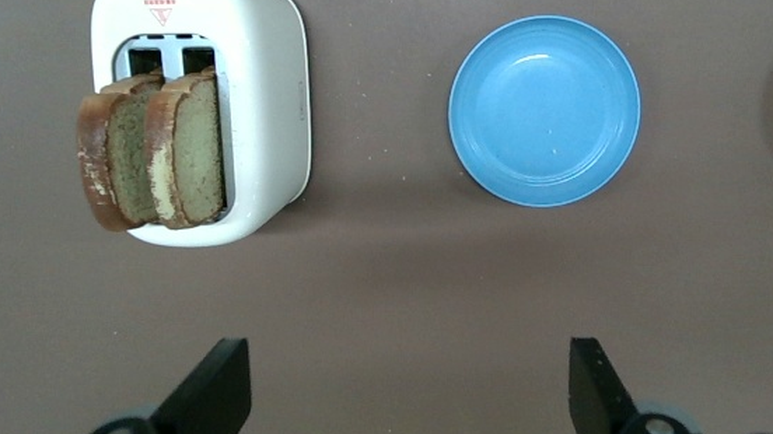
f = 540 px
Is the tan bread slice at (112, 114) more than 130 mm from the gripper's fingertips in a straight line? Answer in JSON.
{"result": true}

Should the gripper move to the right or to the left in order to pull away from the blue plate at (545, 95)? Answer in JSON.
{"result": "left"}

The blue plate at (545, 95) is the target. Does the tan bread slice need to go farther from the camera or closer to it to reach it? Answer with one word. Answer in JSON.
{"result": "farther"}

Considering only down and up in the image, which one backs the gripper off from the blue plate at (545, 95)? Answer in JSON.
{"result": "down"}

